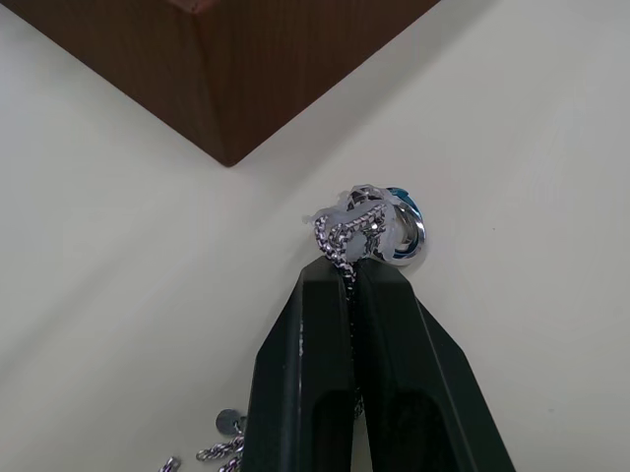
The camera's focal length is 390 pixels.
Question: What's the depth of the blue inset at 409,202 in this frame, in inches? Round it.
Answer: Depth: 4in.

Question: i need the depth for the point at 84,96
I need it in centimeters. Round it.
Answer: About 13cm from the camera.

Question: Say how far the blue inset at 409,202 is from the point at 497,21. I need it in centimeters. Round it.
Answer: The distance is about 11cm.

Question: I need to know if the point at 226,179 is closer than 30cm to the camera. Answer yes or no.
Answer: yes

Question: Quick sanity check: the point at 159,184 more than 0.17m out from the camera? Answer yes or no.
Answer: no

